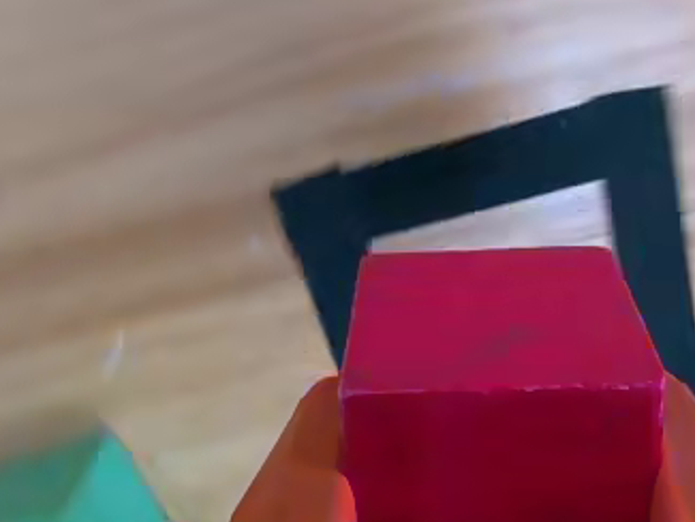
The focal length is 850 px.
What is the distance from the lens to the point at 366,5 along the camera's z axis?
0.673 feet

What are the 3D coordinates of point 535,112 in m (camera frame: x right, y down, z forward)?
(0.047, -0.037, 0.210)

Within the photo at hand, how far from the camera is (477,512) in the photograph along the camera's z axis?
0.362ft

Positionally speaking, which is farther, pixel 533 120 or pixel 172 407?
pixel 172 407

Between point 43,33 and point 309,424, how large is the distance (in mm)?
135

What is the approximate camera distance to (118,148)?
0.730ft

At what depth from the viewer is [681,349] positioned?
0.23 m

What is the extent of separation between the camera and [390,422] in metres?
0.11

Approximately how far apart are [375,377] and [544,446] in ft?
0.08

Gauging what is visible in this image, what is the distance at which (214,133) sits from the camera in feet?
0.72

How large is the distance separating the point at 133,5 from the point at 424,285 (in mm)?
118

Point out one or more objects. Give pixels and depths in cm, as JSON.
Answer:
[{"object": "red cube", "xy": [497, 416], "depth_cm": 10.6}]

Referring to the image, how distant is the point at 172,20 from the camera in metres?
0.21

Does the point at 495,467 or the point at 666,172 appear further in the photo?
the point at 666,172

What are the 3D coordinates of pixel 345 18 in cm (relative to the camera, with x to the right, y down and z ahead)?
(0.0, -5.7, 20.7)

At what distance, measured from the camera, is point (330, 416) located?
126 millimetres

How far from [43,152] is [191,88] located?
0.138 ft

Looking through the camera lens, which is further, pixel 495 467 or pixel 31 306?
pixel 31 306
